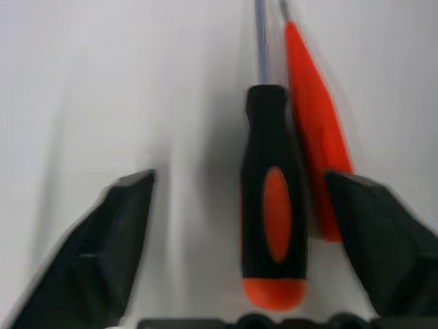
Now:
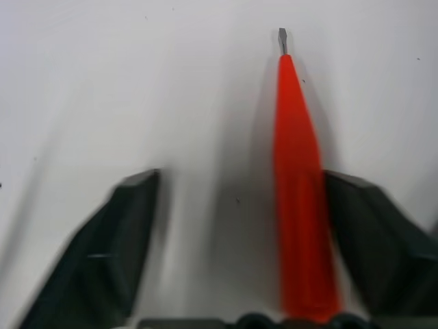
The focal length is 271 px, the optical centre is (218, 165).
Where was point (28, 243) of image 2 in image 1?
[162, 212]
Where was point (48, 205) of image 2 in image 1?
[168, 179]
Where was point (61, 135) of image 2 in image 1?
[159, 118]
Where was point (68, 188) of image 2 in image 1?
[182, 161]
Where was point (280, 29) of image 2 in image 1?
out of view
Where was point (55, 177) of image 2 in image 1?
[167, 155]
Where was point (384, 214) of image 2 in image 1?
on the gripper
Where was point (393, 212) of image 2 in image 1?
on the gripper
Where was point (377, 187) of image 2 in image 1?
on the gripper
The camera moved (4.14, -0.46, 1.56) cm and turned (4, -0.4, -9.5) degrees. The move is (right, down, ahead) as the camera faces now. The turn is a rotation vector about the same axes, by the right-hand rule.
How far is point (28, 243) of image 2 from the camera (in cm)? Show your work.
Same point in image 1: (162, 212)
Lens distortion: small
Without the rotation = (162, 212) rotated by (-4, 0.4, 9.5) degrees = (155, 222)
Parallax in x = 155 − 28 = 127 px
Pixels from centre = 155 − 218 = -63 px
Depth = (focal length × move right − pixels from centre × move ahead) / parallax = (271 × 4.14 − (-63) × 1.56) / 127 = (1121.94 − (-98.28)) / 127 = 1220.22 / 127 = 9.6 cm
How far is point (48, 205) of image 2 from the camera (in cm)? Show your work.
Same point in image 1: (168, 179)
Lens distortion: small
Without the rotation = (168, 179) rotated by (-4, 0.4, 9.5) degrees = (167, 190)
Parallax in x = 167 − 48 = 119 px
Pixels from centre = 167 − 218 = -51 px
Depth = (focal length × move right − pixels from centre × move ahead) / parallax = (271 × 4.14 − (-51) × 1.56) / 119 = (1121.94 − (-79.56)) / 119 = 1201.5 / 119 = 10.1 cm
